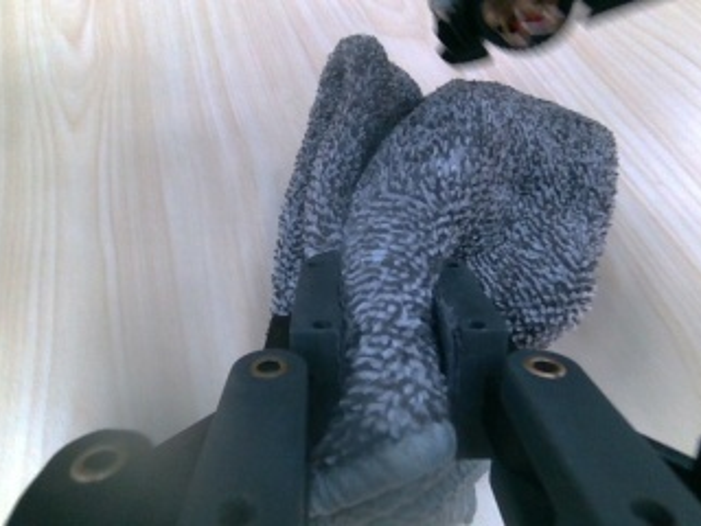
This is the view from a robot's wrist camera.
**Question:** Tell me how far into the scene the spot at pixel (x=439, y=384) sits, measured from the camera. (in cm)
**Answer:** It's roughly 7.7cm from the lens.

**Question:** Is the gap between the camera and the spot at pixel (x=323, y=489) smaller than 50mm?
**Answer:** No

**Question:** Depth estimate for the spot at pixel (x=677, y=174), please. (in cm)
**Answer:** Around 19.9cm.

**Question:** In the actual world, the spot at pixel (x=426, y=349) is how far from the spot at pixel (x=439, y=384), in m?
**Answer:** It comes to 0.006m.

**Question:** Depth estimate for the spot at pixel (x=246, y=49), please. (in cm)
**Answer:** 25.6cm from the camera.

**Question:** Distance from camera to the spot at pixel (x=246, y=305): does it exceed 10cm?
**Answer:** Yes

